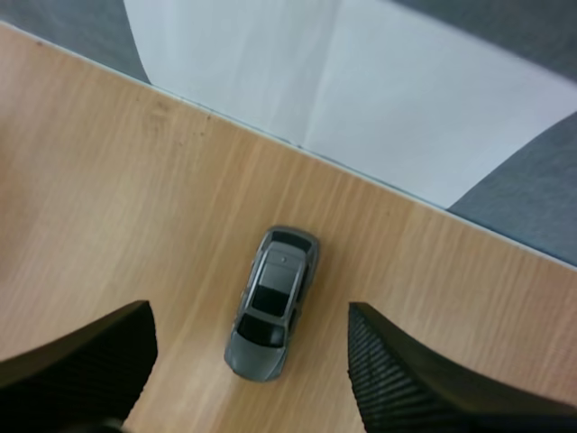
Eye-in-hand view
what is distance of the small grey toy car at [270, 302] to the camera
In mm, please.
140
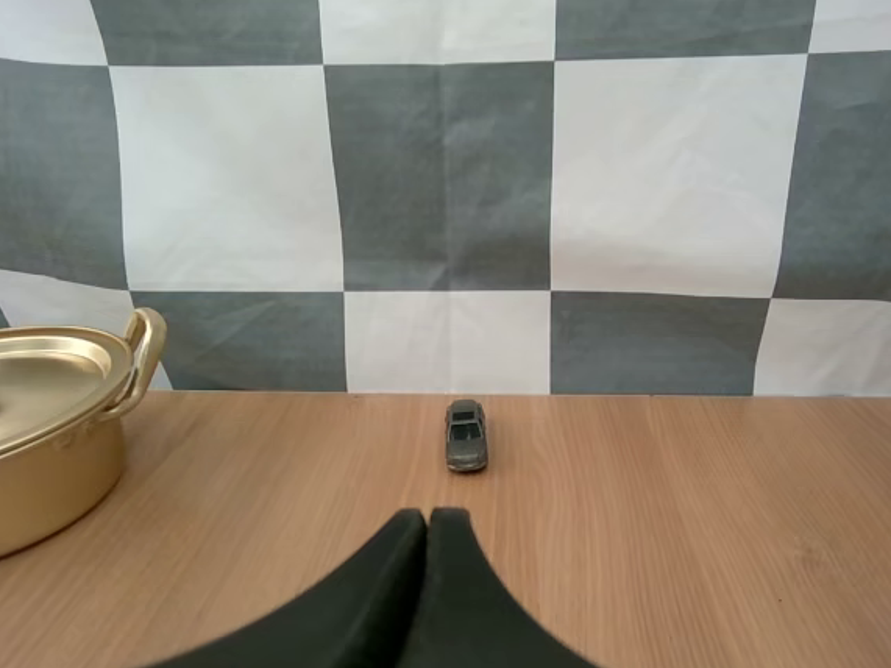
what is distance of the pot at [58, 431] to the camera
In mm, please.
307
